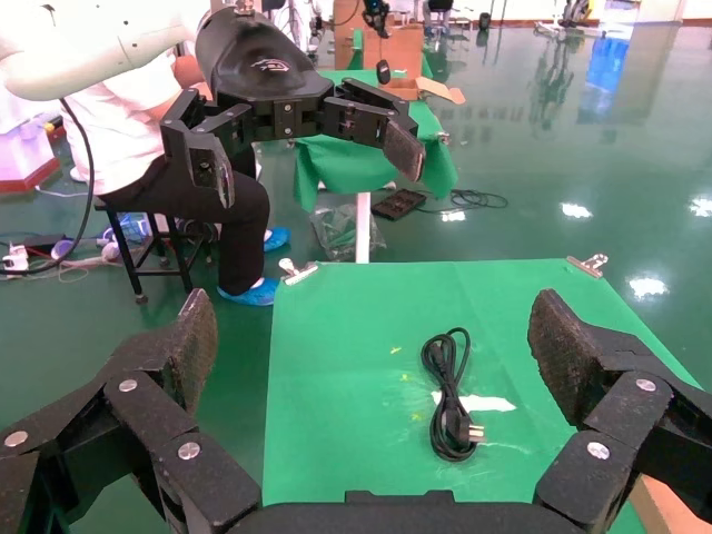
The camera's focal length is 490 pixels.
**Question:** What's the range from the camera to point (313, 227)?
a: 1.15 m
b: 2.41 m
**Answer:** b: 2.41 m

**Question:** From where the camera stands, is point (631, 275) or point (543, 201) closer?
a: point (543, 201)
b: point (631, 275)
**Answer:** b: point (631, 275)

**Question:** Quick one: depth of point (393, 255)?
a: 1.08 m
b: 2.24 m
c: 4.65 m
**Answer:** b: 2.24 m

**Question:** Quick one: point (106, 513) or point (695, 287), which is farther out from the camera?
a: point (106, 513)
b: point (695, 287)
**Answer:** b: point (695, 287)

